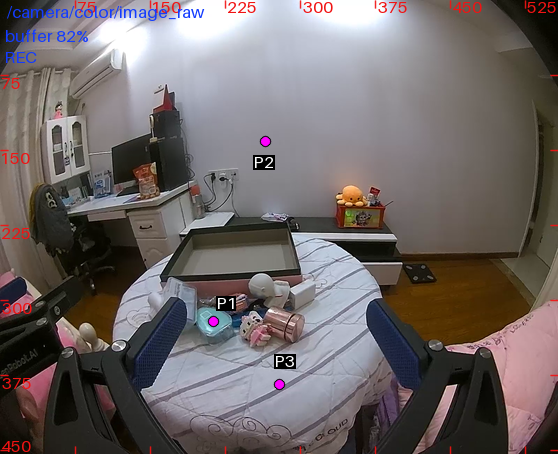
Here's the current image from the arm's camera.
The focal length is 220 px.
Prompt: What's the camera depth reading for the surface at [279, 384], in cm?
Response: 24 cm

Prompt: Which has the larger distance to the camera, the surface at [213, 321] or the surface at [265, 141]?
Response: the surface at [265, 141]

